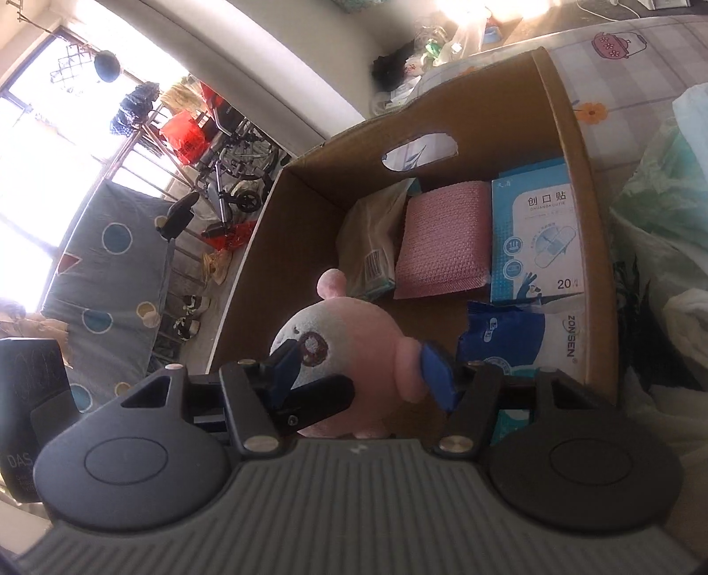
Is the point at 134,242 farther from the camera than the point at 503,151?
a. Yes b. No
a.

Would the point at 185,356 be more than 5 m from the camera in this shot?
a. Yes b. No
b.

Estimate how far from the lens the point at 123,223 is.
a. 1.2 m b. 2.0 m
b.

The point at 168,161 — depth?
a. 1.0 m b. 2.4 m c. 1.5 m d. 3.8 m
b.

i need the depth for the point at 233,240
a. 2.3 m b. 1.1 m
a.

depth of the point at 144,314
a. 4.2 m b. 2.0 m c. 8.6 m d. 1.0 m
b.

Please determine how far apart the point at 134,242 and the point at 503,151 are.
a. 0.6 m b. 0.3 m c. 2.6 m d. 1.3 m
c.

